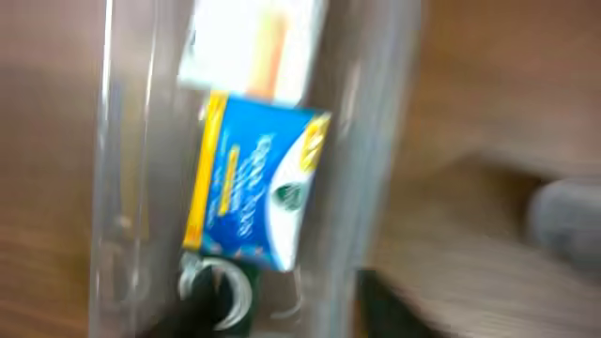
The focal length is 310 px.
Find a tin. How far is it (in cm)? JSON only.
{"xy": [226, 285], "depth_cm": 21.9}
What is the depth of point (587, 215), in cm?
23.5
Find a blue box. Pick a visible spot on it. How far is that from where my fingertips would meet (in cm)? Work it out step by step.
Where the fingertips would meet: at (297, 279), depth ≈ 9.5 cm
Blue box: at (254, 183), depth ≈ 20.7 cm
Forward = object depth - fingertip depth = 20.7 - 9.5 = 11.2 cm
Right of the fingertips ≈ -2.9 cm
Down from the fingertips ≈ -2.4 cm
Total distance = √(forward² + right² + down²) = √(11.2² + (-2.9)² + (-2.4)²) = 11.8 cm
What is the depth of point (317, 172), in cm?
23.8
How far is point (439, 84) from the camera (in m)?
0.226
